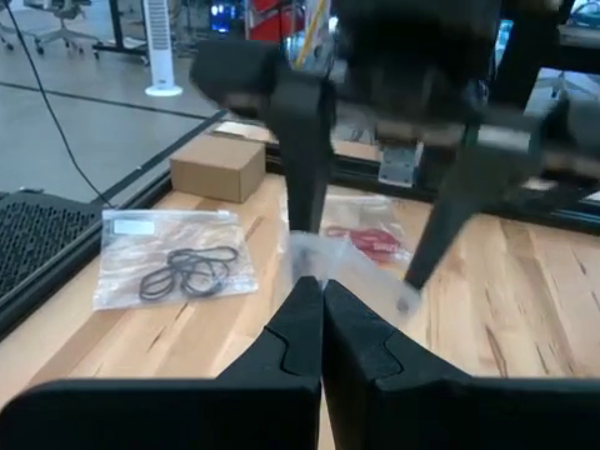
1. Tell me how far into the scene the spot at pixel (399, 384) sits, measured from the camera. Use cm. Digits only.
5.6
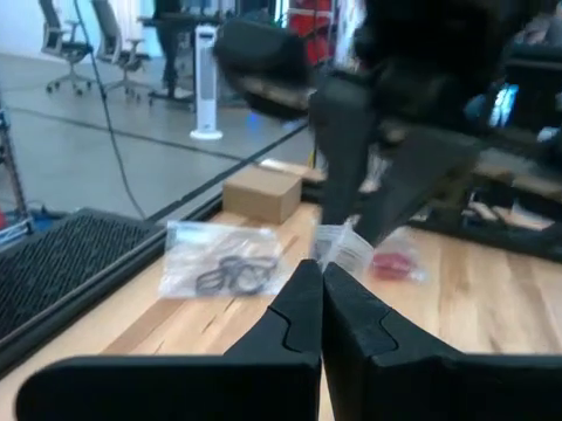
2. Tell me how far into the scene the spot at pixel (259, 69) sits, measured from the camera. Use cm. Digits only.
18.7
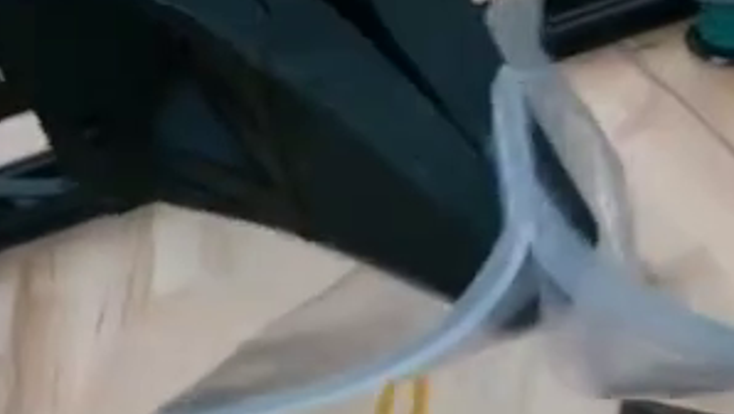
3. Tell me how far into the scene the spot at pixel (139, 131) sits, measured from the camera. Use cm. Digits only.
12.0
